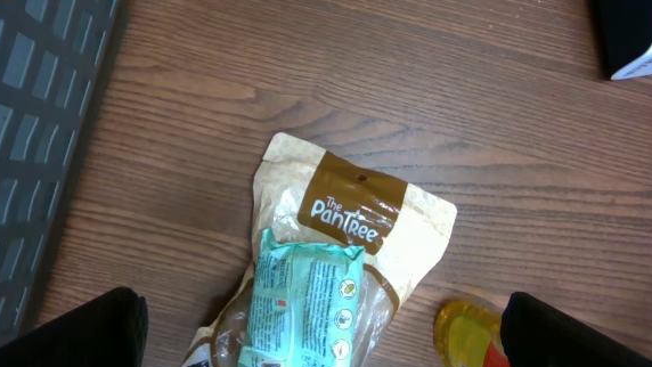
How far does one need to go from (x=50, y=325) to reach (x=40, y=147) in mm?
190

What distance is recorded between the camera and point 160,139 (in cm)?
29.7

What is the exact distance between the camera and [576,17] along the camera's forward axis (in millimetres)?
333

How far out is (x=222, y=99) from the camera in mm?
303

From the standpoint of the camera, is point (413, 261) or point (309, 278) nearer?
point (309, 278)

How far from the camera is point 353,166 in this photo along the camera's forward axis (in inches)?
11.48

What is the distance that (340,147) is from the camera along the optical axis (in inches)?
12.16

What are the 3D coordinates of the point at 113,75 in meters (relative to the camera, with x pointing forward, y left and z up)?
(0.296, 0.174, 0.088)

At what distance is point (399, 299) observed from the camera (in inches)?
10.99

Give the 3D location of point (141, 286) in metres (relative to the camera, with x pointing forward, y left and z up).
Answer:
(0.290, 0.146, -0.082)

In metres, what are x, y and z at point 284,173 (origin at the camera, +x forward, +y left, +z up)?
(0.278, 0.031, 0.007)

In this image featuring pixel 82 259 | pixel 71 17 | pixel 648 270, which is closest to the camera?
pixel 71 17

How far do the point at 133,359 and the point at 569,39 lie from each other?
398 mm

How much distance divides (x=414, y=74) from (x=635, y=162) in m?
0.21

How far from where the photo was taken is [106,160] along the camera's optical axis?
292 millimetres

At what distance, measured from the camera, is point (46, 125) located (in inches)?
8.34

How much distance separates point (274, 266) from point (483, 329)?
14.9cm

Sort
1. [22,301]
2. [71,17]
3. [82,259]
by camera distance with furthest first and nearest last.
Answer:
1. [82,259]
2. [22,301]
3. [71,17]

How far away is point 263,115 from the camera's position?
30.5 cm

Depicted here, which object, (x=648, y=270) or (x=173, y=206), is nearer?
(x=173, y=206)

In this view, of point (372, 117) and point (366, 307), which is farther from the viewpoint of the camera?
point (372, 117)

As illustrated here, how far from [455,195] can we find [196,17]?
0.26 metres

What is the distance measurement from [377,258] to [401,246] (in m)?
0.02
